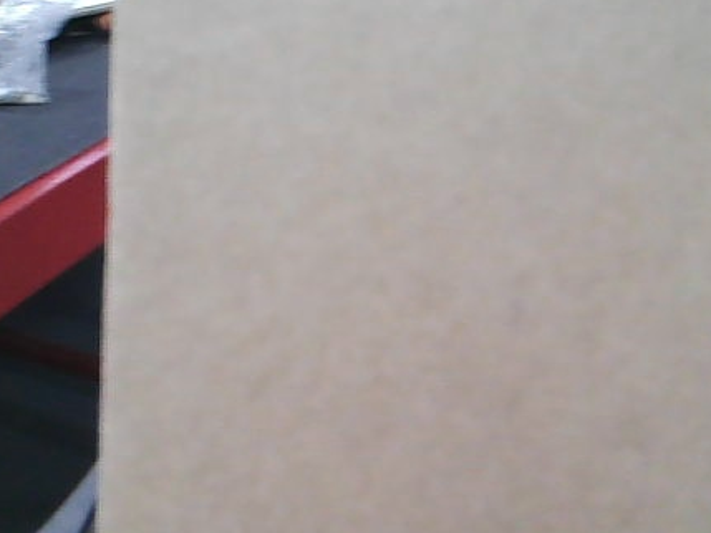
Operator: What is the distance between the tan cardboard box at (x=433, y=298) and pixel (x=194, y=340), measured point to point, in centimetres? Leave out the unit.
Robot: 2.0
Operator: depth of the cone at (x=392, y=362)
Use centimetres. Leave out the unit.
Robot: No cone in view.
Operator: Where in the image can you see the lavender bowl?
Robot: Lavender bowl not visible.
